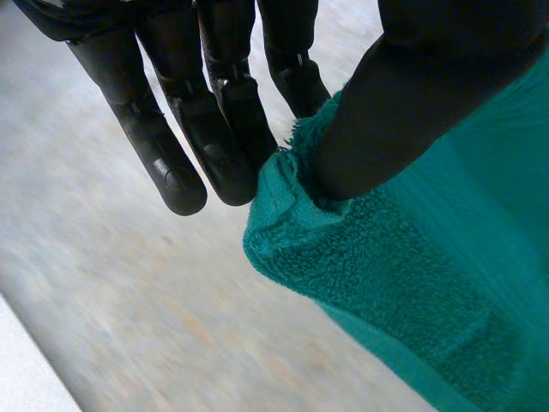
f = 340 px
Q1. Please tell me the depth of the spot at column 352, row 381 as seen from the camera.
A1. 48.1cm from the camera.

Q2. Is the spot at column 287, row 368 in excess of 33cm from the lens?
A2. Yep.

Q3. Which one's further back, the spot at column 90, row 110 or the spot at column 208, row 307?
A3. The spot at column 90, row 110 is the more distant one.

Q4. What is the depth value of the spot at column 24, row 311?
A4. Somewhere near 65.2cm.

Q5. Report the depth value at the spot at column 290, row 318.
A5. Close to 53.1cm.

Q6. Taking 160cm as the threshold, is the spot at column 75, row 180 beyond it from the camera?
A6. Nope.

